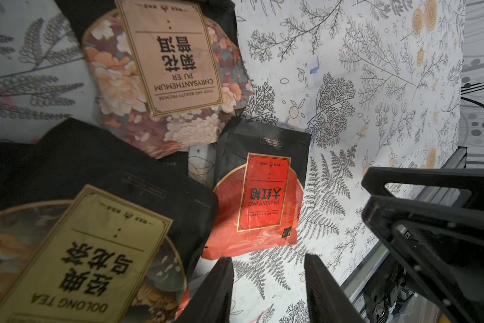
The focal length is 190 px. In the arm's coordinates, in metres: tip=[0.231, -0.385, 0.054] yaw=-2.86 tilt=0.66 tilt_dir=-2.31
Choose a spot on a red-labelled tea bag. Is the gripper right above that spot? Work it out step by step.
Red-labelled tea bag: pixel (261, 203)
Spot straight below the gripper: (236, 231)
Gap right in the image: about 0.020 m
Gap up in the image: about 0.015 m
Image right, in the arm's axes = (cos(yaw), sin(yaw)) = (cos(-2.86), sin(-2.86)) = (-0.961, -0.278)
Image up, in the arm's axes = (-sin(yaw), cos(yaw)) = (0.278, -0.961)
Move = gap right * image right + gap up * image up = 0.020 * (-0.961, -0.278) + 0.015 * (0.278, -0.961) = (-0.015, -0.020) m
New position = tip + move = (0.231, -0.385) + (-0.015, -0.020) = (0.216, -0.405) m
Length of the move = sqrt((-0.015)^2 + (-0.020)^2) = 0.025 m
Lined up (within 0.02 m)? 0.025 >= 0.02, so no
